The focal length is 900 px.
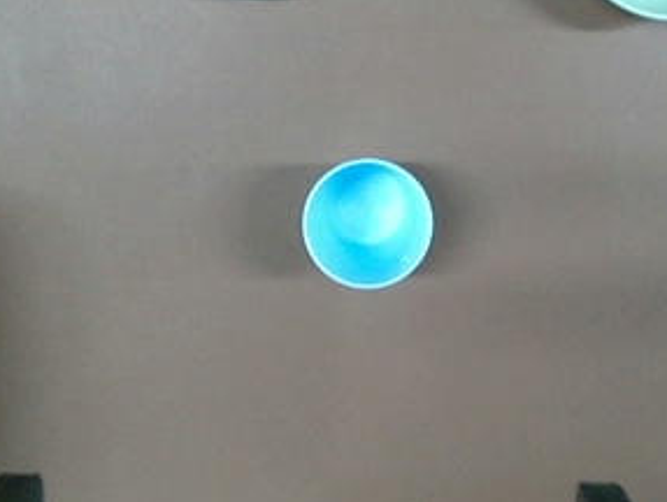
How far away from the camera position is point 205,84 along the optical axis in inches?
23.59

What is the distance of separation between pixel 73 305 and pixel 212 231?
10.9cm

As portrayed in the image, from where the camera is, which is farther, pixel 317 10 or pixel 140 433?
pixel 140 433

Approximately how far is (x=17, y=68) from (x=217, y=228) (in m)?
0.169

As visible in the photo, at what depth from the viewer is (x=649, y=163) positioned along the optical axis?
0.606m

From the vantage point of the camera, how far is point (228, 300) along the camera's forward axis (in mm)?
626

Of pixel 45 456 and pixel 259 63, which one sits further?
pixel 45 456

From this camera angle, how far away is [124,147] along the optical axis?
60.7 centimetres

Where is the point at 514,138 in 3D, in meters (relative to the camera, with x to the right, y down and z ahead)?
(0.123, -0.077, 0.604)

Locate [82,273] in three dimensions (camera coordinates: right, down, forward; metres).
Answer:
(-0.171, 0.014, 0.623)

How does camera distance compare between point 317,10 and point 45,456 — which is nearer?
point 317,10

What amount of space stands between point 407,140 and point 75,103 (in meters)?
0.223

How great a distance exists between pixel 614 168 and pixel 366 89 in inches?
7.02

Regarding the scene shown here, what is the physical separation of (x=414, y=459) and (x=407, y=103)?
250 mm

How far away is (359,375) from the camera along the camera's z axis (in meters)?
0.635

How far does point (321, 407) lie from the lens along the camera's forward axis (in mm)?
640

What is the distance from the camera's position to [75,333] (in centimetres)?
63.0

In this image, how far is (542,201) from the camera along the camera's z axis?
0.612 metres

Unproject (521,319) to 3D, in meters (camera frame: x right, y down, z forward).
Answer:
(0.131, 0.047, 0.627)

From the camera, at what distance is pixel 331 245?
59.2 centimetres

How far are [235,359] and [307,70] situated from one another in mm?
204
